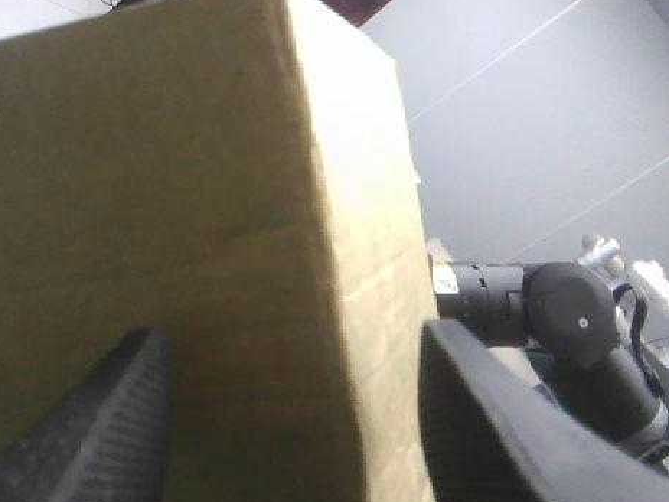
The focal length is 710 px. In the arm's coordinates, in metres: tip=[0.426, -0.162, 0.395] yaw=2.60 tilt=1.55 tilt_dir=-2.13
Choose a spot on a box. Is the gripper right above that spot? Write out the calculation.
Box: pixel (182, 165)
Spot straight below the gripper: (296, 373)
Gap right in the picture ~ -0.038 m
Gap up in the picture ~ 0.010 m
Picture right, in the arm's axes = (cos(yaw), sin(yaw)) = (cos(2.60), sin(2.60)) = (-0.857, 0.516)
Picture up, in the arm's axes = (-sin(yaw), cos(yaw)) = (-0.516, -0.857)
Move = gap right * picture right + gap up * picture up = -0.038 * (-0.857, 0.516) + 0.010 * (-0.516, -0.857) = (0.027, -0.028) m
New position = tip + move = (0.426, -0.162) + (0.027, -0.028) = (0.453, -0.190) m
Length of the move = sqrt(0.027**2 + (-0.028)**2) = 0.039 m
Lined up (within 0.02 m)? 0.039 >= 0.02, so no
